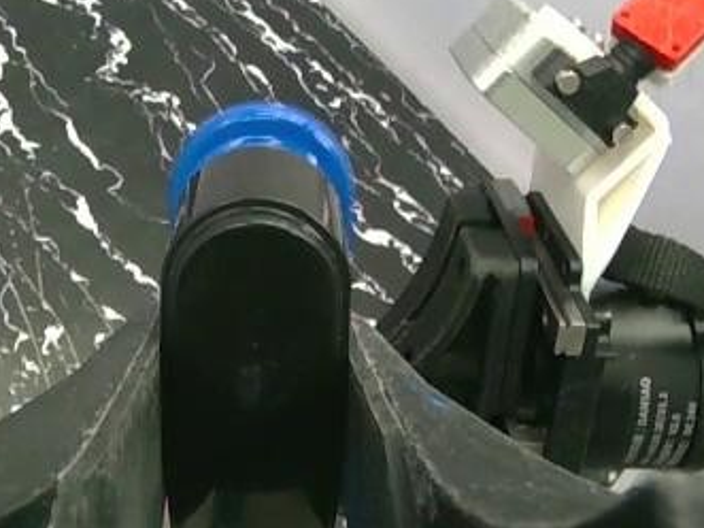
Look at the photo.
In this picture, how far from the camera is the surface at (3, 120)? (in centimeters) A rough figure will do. 58 cm
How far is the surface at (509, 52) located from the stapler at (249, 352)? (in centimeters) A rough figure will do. 12 cm
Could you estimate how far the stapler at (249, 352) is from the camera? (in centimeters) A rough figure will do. 12 cm
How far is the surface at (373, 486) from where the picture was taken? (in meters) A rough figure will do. 0.10 m
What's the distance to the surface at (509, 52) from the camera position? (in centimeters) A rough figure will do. 21 cm
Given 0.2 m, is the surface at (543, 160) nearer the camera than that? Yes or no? No
